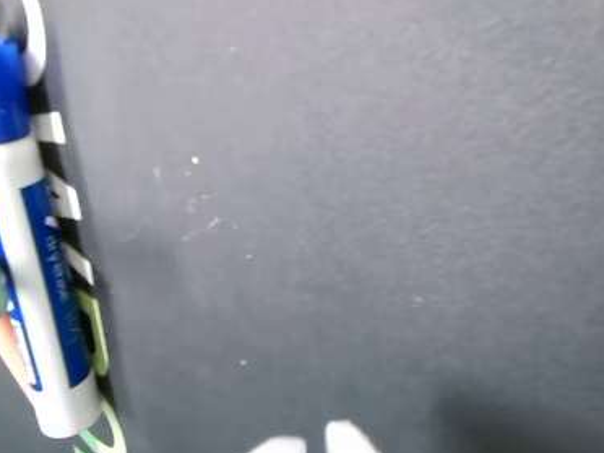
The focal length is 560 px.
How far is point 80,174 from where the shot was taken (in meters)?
0.14

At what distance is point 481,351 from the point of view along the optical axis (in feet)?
0.29

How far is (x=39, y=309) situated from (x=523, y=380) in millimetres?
123

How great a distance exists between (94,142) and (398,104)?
0.264 feet

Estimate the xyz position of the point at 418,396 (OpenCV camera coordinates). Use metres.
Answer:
(0.020, 0.029, 0.099)

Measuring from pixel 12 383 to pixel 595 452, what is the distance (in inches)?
8.88

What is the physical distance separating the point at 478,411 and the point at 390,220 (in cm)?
3.3

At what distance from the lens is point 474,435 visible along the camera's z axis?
9.4cm

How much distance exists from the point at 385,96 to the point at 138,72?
5.6cm

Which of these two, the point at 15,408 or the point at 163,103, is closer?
the point at 163,103

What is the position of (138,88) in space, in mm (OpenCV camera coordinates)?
(-33, -28, 113)

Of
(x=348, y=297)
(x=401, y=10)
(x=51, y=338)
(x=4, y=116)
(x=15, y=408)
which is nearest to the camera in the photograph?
(x=401, y=10)

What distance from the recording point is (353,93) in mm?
82

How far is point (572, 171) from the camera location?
6.8 cm

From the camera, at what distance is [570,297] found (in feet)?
0.25

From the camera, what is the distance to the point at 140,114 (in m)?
0.12

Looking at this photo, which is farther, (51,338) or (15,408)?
(15,408)

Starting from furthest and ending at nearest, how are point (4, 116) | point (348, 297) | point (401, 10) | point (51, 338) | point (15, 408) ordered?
point (15, 408)
point (51, 338)
point (4, 116)
point (348, 297)
point (401, 10)

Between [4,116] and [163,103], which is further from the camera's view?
[4,116]

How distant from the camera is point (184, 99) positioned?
106mm

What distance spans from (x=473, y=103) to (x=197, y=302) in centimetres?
8.1

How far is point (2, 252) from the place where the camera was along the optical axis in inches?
5.69

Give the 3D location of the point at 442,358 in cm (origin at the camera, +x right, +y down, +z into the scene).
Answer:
(2.2, 2.1, 9.2)
